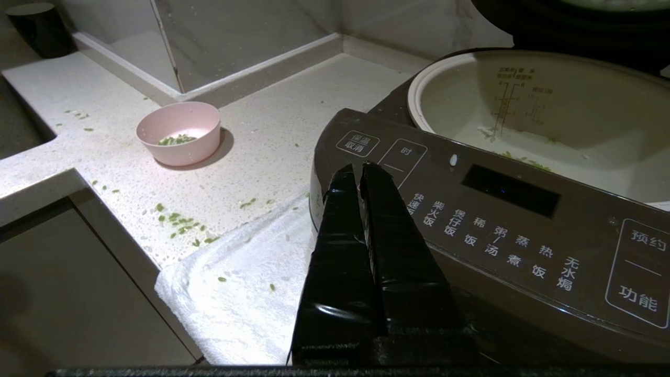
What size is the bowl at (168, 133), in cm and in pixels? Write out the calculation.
Actual size ≈ 12.0 cm
Edges: (136, 133), (220, 133)
Size in pixels = 220 − 136 = 84 px
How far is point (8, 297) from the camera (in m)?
0.526
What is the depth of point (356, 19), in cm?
75.4
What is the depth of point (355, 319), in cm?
7.4
